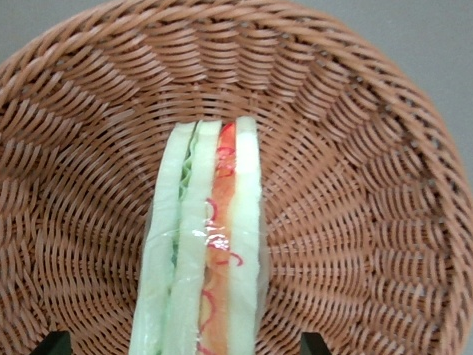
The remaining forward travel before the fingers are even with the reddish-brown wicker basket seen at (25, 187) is 77 millimeters.
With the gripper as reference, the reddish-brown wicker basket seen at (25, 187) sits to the left.
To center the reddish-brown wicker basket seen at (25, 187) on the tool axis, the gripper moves 102 millimeters left and 56 millimeters up.
